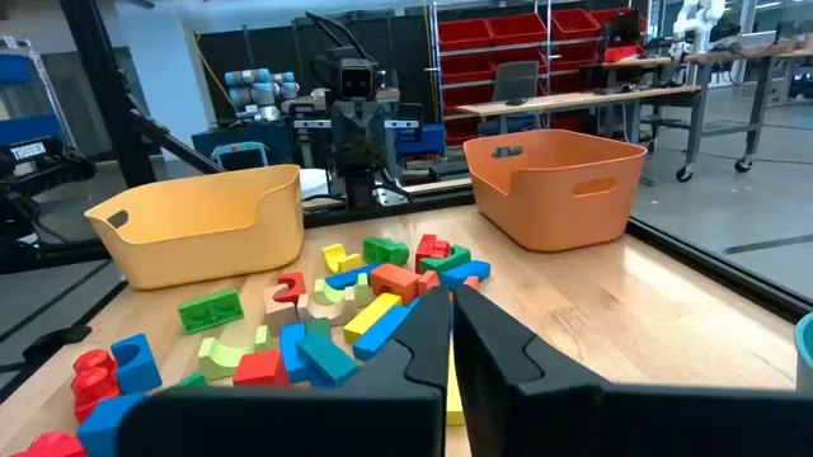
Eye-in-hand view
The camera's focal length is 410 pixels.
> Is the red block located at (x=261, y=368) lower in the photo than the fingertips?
yes
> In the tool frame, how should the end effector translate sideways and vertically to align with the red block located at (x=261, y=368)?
0.117 metres to the left and 0.140 metres down
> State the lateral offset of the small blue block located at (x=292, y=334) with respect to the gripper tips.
0.126 metres to the left
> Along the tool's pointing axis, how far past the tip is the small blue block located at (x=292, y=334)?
about 0.249 metres
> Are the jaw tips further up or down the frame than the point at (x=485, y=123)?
down
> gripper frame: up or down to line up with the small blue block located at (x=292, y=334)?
down
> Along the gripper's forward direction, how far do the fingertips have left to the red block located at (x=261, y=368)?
about 0.144 metres
